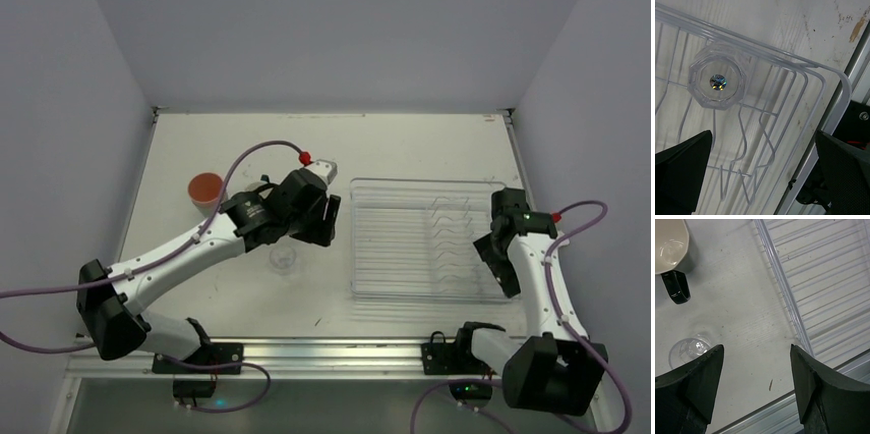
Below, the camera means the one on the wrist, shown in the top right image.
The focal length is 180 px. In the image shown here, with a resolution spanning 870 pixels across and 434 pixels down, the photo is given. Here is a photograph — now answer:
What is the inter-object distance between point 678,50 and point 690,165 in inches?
6.36

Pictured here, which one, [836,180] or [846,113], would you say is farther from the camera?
[846,113]

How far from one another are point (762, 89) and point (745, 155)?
11.1 centimetres

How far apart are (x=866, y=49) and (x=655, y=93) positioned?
28.8cm

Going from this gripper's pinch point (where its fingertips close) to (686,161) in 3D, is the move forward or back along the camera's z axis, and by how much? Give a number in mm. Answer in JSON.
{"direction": "back", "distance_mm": 44}

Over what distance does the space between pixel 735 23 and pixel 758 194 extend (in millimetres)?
277

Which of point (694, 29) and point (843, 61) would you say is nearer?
point (694, 29)

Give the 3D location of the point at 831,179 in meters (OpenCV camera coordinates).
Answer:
(0.046, 0.049, 0.116)

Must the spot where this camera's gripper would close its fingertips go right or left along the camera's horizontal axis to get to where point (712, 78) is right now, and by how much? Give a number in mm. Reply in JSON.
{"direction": "left", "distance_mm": 40}

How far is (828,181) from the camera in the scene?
122 mm

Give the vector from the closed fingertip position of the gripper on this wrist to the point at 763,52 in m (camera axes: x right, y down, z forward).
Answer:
(0.001, -0.090, 0.077)

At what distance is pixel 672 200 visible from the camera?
0.089 meters

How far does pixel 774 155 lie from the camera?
28.5 cm

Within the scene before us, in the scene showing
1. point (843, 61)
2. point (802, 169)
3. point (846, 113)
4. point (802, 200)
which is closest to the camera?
point (843, 61)

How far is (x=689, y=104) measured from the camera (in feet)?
0.794

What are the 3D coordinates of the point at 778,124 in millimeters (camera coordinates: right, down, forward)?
(25, 25, 266)

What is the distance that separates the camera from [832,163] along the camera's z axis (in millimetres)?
113

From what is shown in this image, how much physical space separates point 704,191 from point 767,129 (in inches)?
6.27

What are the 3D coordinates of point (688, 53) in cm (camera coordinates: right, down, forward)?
(-9.2, -6.7, 21.8)

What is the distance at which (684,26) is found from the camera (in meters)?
0.207

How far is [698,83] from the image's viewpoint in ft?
0.468

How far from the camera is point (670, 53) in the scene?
0.217 metres

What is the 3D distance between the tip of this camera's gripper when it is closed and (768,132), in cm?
12.2

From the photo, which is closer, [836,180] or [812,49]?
[836,180]

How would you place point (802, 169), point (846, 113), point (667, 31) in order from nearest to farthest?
point (667, 31) < point (846, 113) < point (802, 169)

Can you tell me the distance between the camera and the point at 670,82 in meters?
0.228

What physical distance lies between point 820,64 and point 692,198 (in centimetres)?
20.6
